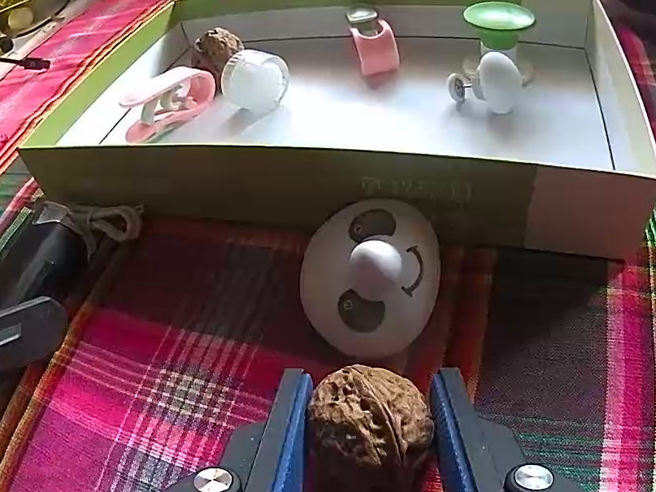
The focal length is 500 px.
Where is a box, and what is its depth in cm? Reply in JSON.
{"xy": [565, 174], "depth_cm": 12.7}
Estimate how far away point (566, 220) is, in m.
0.14
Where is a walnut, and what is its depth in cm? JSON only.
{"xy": [367, 416], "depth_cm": 10.4}
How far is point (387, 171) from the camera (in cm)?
14.2
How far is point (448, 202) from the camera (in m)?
0.15
